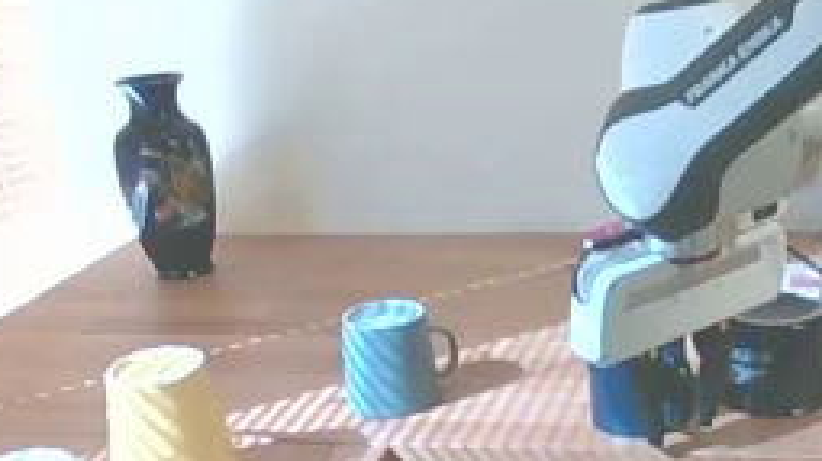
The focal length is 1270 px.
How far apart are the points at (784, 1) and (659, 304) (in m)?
0.312
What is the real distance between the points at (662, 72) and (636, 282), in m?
0.154
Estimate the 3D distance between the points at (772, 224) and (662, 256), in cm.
10.6
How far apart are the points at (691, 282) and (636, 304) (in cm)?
5.7
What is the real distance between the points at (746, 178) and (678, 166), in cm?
5.4
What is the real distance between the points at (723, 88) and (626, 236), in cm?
21.7
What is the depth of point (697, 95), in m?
0.754
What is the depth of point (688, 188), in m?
0.782
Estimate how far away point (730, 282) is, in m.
1.007
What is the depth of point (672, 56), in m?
0.879
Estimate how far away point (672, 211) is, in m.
0.797
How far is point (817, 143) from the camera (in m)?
0.835
